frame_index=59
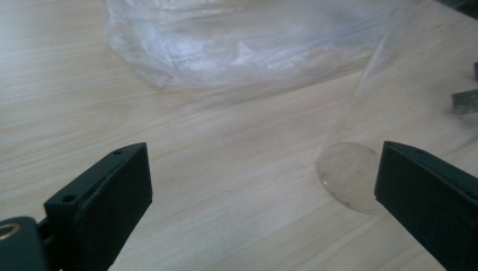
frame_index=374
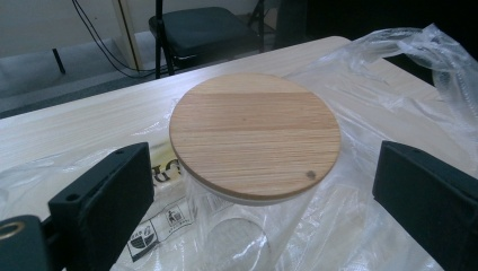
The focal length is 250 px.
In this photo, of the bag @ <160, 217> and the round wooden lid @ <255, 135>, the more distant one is the bag.
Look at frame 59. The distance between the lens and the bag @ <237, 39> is 29.7 cm.
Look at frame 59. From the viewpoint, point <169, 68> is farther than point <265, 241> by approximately 6.6 cm.
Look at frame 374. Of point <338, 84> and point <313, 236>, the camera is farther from point <338, 84>.
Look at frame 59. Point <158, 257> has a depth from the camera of 14.0 cm.
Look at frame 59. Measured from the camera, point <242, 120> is 21.6 cm away.
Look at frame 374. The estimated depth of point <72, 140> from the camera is 28.8 cm.
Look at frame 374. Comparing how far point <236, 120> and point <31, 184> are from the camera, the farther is point <31, 184>.
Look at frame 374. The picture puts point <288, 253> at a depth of 21.1 cm.
